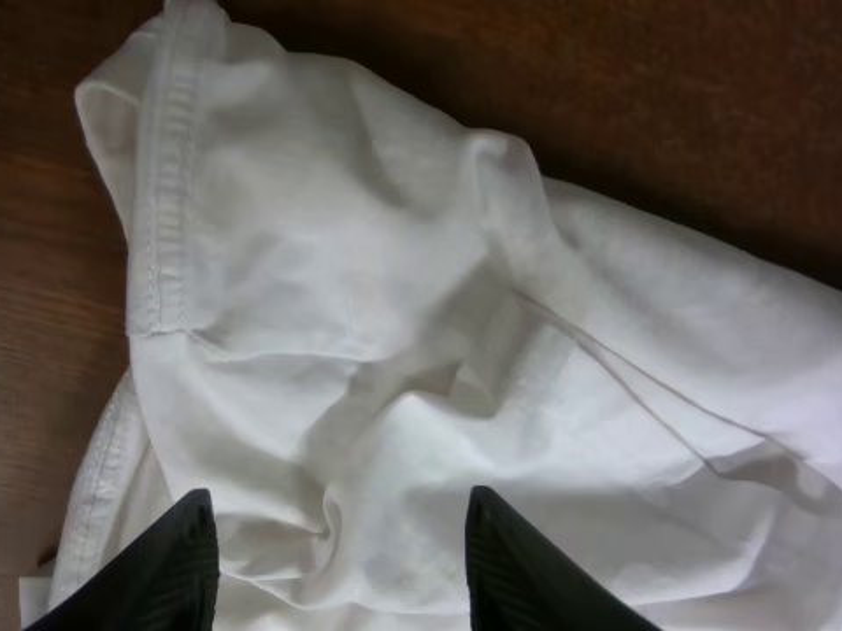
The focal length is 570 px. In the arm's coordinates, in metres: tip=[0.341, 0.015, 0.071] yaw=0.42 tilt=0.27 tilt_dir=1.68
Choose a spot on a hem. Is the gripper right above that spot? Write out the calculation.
Hem: at (165, 193)
Going straight down, the gripper lands at: (324, 397)
Error right in the picture ≈ -0.036 m
Error up in the picture ≈ 0.053 m
Picture right, in the arm's axes = (cos(yaw), sin(yaw)) = (cos(0.42), sin(0.42)) = (0.913, 0.408)
Picture up, in the arm's axes = (-sin(yaw), cos(yaw)) = (-0.408, 0.913)
Move = error right × picture right + error up × picture up = -0.036 × (0.913, 0.408) + 0.053 × (-0.408, 0.913) = (-0.054, 0.034) m
Goal = tip + move = (0.341, 0.015) + (-0.054, 0.034) = (0.287, 0.049) m
Length of the move = √((-0.054)² + 0.034²) = 0.064 m
Lined up (within 0.02 m)? 0.064 ≥ 0.02, so no
